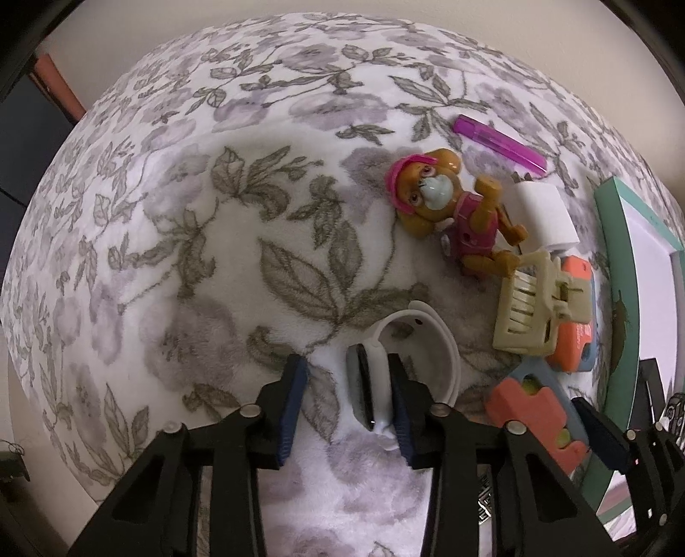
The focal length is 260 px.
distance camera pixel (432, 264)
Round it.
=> 13 cm.
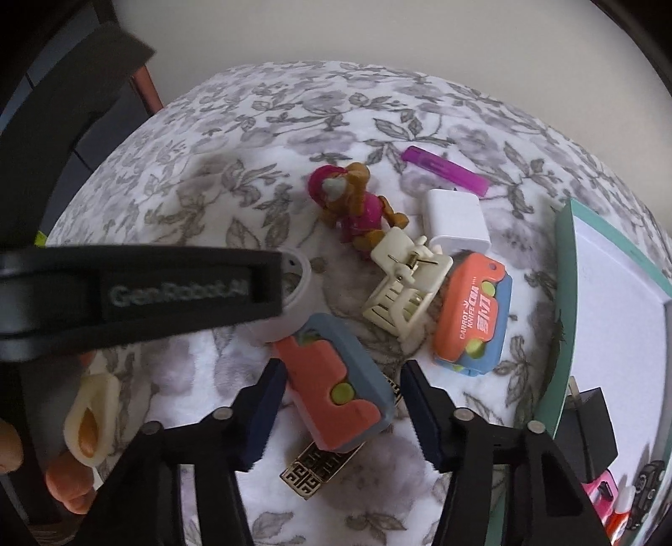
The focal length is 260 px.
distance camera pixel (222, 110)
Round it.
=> 31 cm.
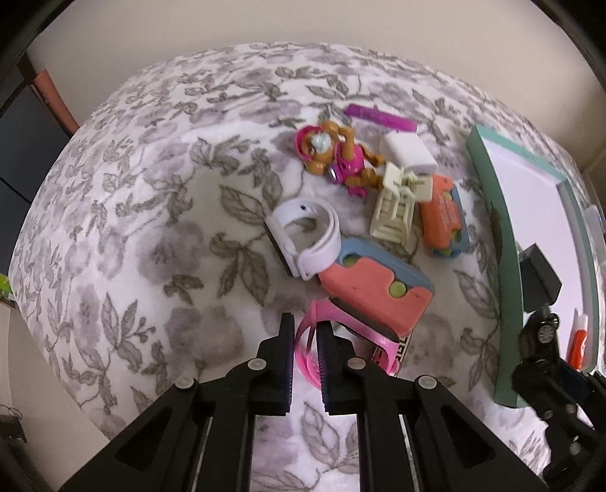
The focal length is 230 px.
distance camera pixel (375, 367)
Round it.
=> 8 cm.
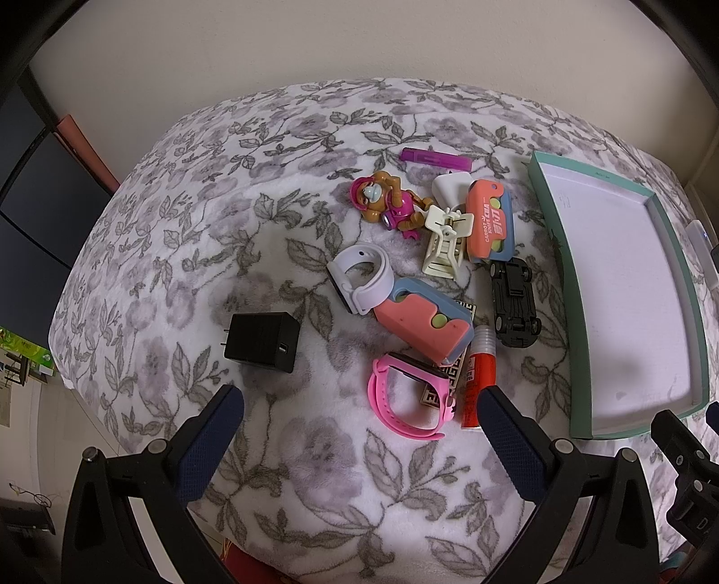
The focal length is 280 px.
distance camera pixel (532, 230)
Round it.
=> 22 cm.
